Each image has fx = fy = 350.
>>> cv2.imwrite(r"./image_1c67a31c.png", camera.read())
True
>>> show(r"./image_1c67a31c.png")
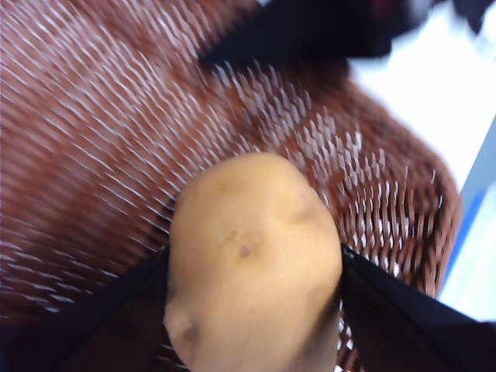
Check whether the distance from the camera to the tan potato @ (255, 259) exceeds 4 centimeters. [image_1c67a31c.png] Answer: Yes
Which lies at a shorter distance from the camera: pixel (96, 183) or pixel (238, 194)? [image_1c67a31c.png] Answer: Pixel (238, 194)
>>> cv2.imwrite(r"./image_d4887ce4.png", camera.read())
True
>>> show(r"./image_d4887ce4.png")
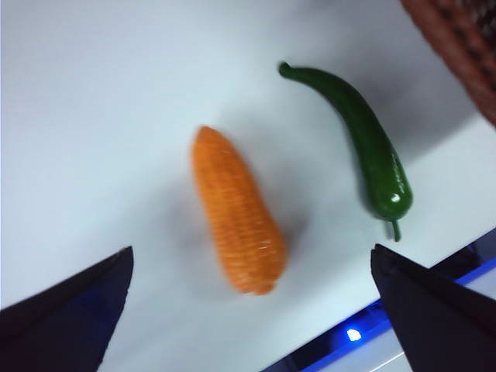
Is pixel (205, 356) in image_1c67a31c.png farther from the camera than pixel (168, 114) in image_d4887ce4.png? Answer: No
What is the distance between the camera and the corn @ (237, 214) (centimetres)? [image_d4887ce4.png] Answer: Approximately 25.6 centimeters
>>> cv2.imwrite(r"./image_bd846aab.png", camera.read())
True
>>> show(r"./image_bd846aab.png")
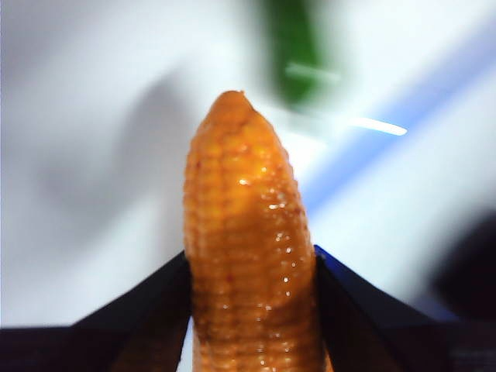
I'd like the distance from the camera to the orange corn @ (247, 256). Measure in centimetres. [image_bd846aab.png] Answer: Approximately 10.2 centimeters
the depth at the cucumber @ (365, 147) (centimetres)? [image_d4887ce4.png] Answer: Approximately 27.5 centimeters
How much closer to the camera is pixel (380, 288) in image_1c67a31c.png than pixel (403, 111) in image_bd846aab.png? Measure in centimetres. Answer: 12.8 centimeters
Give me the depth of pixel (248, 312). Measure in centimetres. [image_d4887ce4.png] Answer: Approximately 28.4 centimeters
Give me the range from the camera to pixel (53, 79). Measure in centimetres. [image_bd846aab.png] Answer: Approximately 16.3 centimeters
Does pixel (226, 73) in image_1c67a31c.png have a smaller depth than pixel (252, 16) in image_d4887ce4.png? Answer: Yes
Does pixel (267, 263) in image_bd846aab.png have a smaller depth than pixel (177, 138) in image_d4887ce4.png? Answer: Yes
